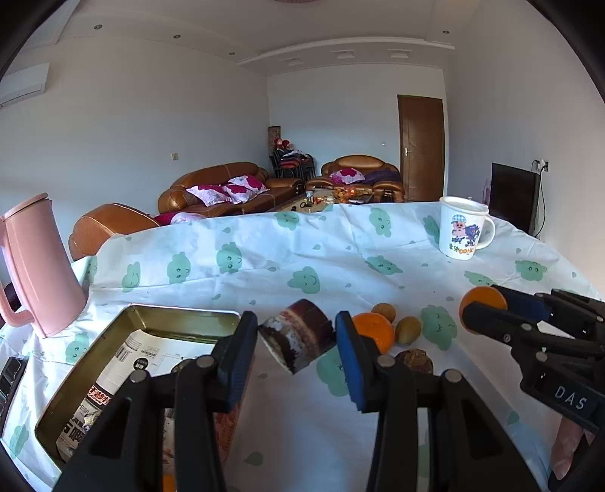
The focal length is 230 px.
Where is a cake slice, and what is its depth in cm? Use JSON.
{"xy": [298, 335], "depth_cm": 10.6}
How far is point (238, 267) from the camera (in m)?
0.362
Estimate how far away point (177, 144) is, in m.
2.406
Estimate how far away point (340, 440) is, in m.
0.123
